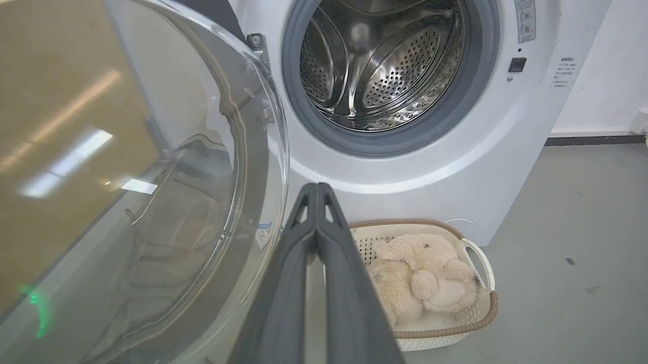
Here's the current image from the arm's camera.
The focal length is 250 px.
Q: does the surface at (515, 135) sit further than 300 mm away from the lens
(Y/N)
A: Y
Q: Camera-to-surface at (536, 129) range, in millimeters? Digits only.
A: 425
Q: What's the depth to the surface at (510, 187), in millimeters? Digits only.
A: 509
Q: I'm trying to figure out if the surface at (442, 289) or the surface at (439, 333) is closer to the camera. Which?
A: surface at (439, 333)
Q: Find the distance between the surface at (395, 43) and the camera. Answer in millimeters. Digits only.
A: 706
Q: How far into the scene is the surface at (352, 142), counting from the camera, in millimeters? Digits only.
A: 481
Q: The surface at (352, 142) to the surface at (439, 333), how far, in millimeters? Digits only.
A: 352
